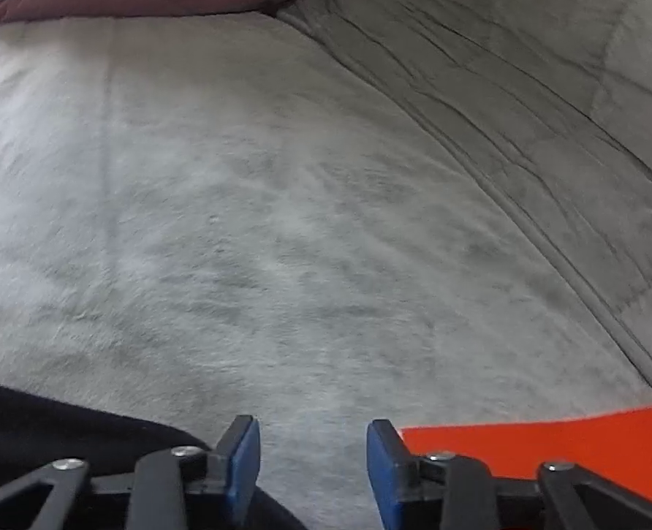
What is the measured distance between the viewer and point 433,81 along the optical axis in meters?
0.47

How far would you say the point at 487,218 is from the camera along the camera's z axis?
33.8 cm

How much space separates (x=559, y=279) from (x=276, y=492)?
0.703 feet

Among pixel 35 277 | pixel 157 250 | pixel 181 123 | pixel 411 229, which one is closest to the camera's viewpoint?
pixel 35 277

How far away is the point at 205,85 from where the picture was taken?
1.511ft

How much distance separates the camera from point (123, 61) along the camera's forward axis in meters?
0.49

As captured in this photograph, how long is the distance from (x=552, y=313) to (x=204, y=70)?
1.268 feet

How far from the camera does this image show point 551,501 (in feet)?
0.25

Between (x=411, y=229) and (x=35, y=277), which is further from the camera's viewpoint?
(x=411, y=229)

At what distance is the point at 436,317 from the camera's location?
0.878ft

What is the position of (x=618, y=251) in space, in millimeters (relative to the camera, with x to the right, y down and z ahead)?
(176, -10, 296)

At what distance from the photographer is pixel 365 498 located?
184 millimetres

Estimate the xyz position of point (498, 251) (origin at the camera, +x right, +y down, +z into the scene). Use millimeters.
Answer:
(103, -9, 316)

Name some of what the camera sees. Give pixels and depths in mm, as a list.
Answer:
- grey quilted headboard (639, 33): 310 mm

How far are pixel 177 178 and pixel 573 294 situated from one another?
249mm

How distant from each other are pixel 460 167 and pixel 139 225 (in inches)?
9.01

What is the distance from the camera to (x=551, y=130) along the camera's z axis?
372 millimetres
